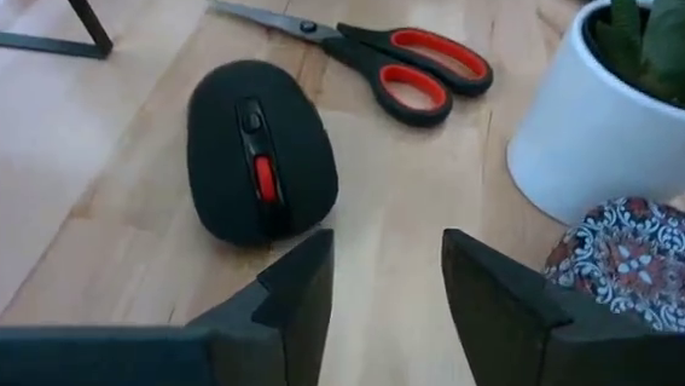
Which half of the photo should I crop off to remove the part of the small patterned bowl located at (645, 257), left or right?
right
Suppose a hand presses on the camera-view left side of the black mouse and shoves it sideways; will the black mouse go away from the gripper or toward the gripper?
toward the gripper
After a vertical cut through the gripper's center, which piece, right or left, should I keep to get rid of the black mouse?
right
